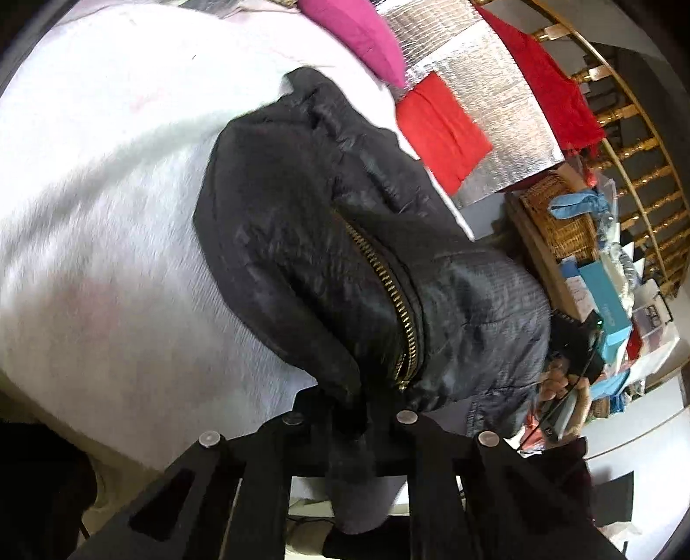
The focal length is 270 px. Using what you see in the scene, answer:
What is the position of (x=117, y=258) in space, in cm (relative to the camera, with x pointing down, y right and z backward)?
(-1.2, -10.4, -9.1)

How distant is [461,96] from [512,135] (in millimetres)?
282

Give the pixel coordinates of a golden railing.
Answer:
(630, 151)

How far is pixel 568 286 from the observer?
0.680 meters

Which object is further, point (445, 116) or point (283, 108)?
point (445, 116)

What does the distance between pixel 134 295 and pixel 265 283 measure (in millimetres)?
64

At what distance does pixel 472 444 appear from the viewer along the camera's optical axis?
6.1cm

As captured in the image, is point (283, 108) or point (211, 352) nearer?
point (211, 352)

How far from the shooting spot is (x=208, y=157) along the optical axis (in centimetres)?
14.6

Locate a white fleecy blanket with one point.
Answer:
(106, 194)

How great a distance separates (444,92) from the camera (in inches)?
31.19

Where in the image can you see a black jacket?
(302, 225)

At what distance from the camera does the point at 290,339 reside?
9.5 cm

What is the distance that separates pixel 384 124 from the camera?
54.6 cm

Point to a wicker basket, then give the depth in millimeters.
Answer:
(571, 240), 717 millimeters

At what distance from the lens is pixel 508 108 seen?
0.793 m

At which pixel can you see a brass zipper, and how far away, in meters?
[390, 286], 0.102 meters

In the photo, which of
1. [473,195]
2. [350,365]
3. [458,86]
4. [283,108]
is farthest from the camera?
[473,195]

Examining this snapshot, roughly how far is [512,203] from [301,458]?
51.61 inches

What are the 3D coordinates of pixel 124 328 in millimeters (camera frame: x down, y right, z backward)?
(19, -94, -85)

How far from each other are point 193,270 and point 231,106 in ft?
0.521

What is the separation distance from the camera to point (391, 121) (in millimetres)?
581
